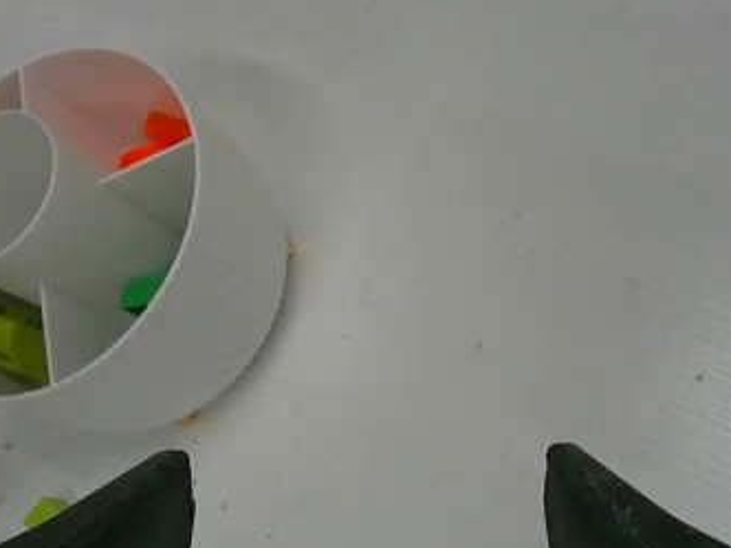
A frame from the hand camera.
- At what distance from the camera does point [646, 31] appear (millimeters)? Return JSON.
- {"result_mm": 378}
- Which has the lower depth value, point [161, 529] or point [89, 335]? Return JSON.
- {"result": "point [161, 529]"}
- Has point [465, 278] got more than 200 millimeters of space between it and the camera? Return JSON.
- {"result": true}
